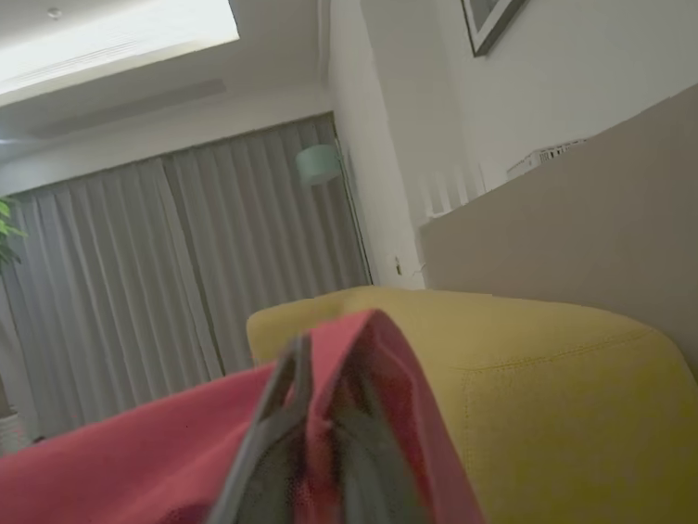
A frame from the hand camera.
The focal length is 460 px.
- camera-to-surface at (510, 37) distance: 1.38 m
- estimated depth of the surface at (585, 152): 0.69 m
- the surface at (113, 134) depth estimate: 3.72 m
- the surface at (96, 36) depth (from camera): 2.82 m
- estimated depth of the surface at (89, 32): 2.77 m
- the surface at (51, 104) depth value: 3.13 m
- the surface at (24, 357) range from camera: 3.57 m
